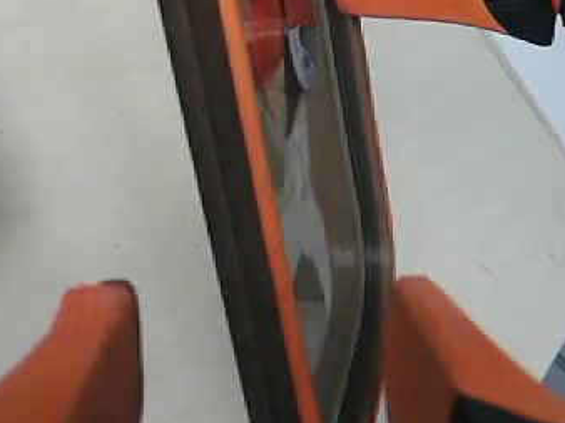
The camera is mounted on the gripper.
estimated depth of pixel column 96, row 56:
47.3 centimetres
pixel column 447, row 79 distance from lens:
75.5 centimetres
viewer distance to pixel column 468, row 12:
30.3 centimetres
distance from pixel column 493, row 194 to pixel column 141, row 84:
35.5 centimetres
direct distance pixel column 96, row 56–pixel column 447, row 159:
33.1 centimetres
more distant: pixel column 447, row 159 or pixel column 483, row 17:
pixel column 447, row 159
